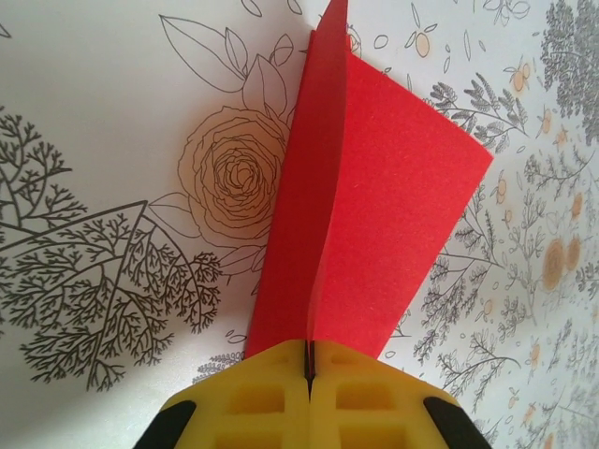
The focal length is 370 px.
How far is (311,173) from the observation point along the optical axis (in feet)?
0.330

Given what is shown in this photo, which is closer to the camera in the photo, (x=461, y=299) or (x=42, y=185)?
(x=42, y=185)

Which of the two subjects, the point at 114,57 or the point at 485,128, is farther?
the point at 485,128

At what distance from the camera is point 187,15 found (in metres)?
0.093

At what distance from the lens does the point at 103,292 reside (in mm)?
88

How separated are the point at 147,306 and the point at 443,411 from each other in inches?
2.89

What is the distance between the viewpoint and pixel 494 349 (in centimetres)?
22.2

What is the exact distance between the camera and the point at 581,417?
35.6cm

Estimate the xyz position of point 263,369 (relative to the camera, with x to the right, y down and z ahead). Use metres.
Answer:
(-0.008, 0.030, 0.075)

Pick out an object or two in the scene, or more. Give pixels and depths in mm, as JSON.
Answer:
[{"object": "red plane", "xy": [385, 206], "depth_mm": 132}]

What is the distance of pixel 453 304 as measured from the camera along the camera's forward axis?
0.187m

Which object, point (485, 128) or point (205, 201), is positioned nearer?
point (205, 201)

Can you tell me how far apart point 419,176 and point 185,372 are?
105mm

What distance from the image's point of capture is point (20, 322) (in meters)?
0.079

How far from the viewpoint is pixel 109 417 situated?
0.092 metres

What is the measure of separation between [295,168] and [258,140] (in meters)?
0.014

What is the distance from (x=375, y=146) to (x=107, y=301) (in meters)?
0.095

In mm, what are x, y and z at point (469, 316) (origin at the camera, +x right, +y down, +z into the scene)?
(91, 50, 198)
